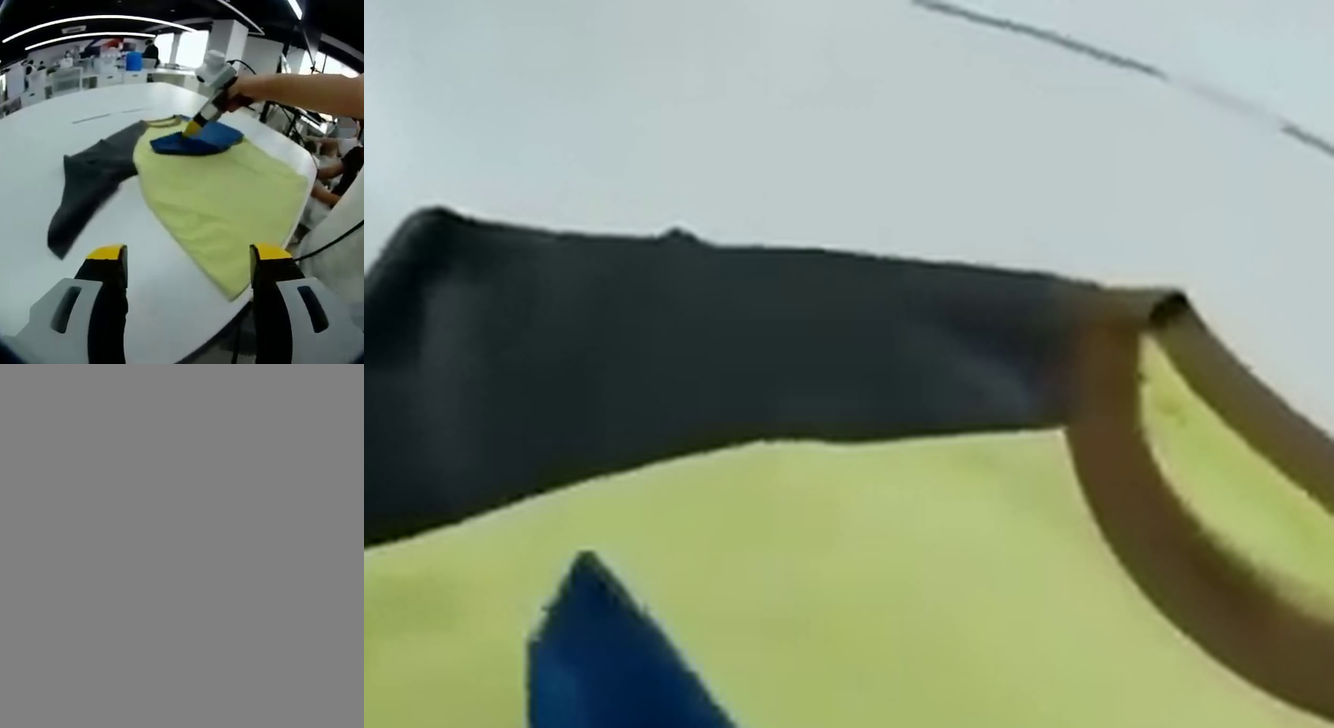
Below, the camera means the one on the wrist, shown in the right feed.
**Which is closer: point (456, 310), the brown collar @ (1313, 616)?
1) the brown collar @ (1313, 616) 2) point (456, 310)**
1)

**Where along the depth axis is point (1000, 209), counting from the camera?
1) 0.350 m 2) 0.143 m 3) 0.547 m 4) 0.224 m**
4)

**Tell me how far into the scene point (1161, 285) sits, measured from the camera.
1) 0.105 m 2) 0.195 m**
2)

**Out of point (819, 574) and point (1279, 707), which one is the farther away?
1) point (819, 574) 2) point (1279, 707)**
1)

